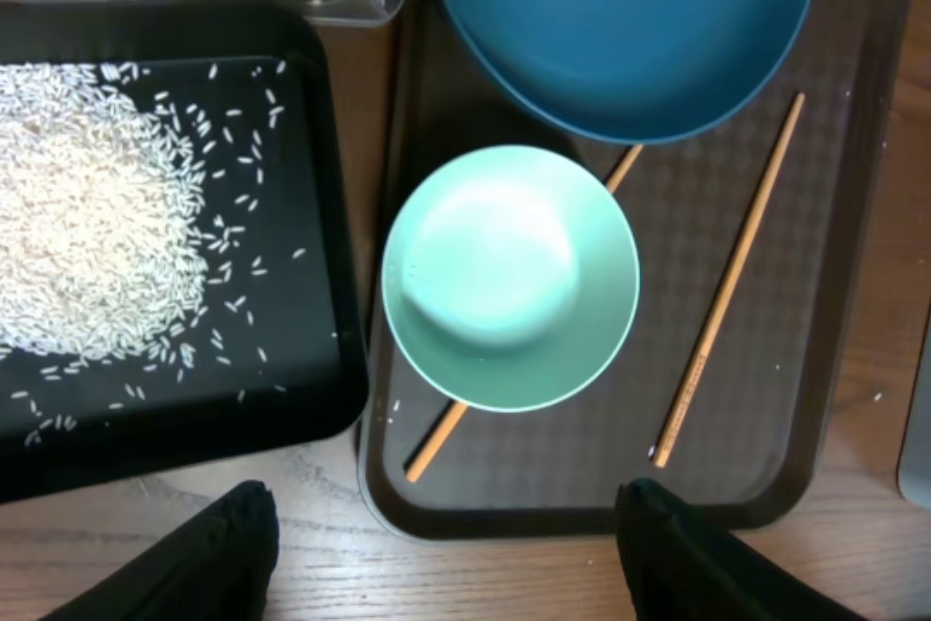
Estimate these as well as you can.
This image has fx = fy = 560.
Q1. Does the hand's line of travel pass the mint-green bowl at pixel (512, 269) at a distance of 3.2 centimeters or less? True or false?
A1. False.

Q2. Which way should I jog the tool to line it up with the black tray at pixel (183, 428), left or right? Answer in a sentence.
A2. With the gripper as reference, the black tray at pixel (183, 428) sits to the left.

Q3. How much does the wrist need to advance for the fingertips to be even with the mint-green bowl at pixel (512, 269)? Roughly is fine. Answer in a sentence.
A3. Ignoring sideways offset, the mint-green bowl at pixel (512, 269) is ahead of the fingertips along the approach axis by 21 centimeters.

Q4. What is the depth gap between the gripper fingertips and the black tray at pixel (183, 428), along the approach direction only? Roughly is fine. Answer in a sentence.
A4. Counting only the direction the gripper points, the black tray at pixel (183, 428) is ahead of the jaw tips by 15 centimeters.

